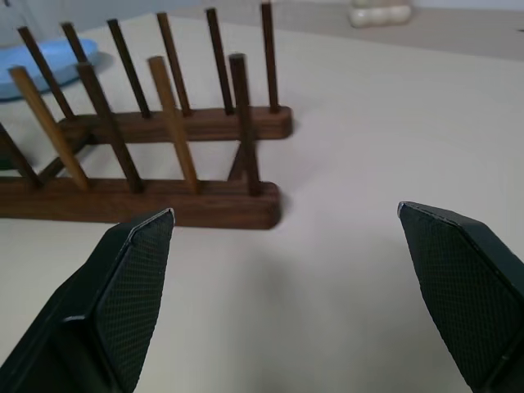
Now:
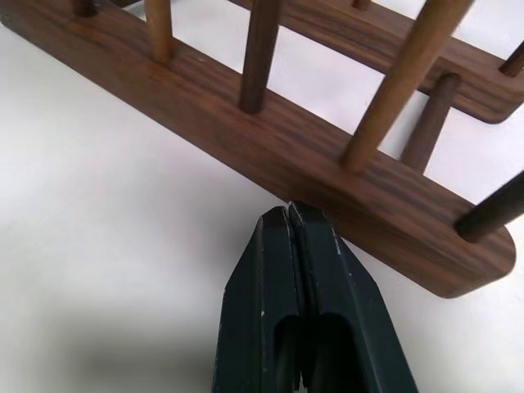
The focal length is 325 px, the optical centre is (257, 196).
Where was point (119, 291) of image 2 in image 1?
out of view
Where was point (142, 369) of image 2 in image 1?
out of view
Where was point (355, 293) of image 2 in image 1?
on the gripper
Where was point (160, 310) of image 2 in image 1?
out of view
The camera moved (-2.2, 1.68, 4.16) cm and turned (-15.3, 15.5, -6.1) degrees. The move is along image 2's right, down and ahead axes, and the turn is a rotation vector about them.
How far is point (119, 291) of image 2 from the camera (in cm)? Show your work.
Match in image 1: out of view, so can't triangulate
Depth ≈ 9.3 cm
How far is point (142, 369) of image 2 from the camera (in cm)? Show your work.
Match in image 1: out of view, so can't triangulate
Depth ≈ 8.3 cm
